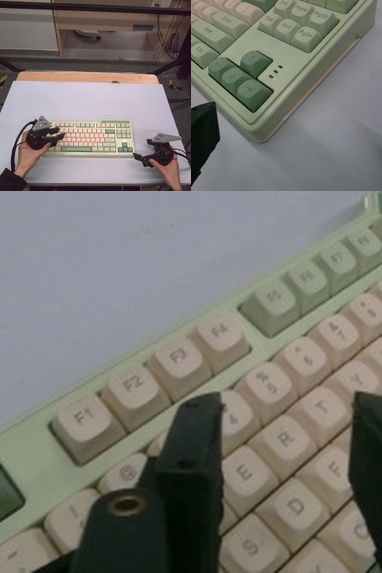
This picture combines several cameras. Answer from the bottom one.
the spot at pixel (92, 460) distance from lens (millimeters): 152
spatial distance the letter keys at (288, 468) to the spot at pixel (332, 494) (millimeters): 16
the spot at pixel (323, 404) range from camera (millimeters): 158
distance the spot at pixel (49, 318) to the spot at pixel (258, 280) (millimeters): 101
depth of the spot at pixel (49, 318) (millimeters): 227
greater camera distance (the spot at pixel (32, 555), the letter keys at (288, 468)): letter keys at (288, 468)
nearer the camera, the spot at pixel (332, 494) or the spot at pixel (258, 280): spot at pixel (332, 494)
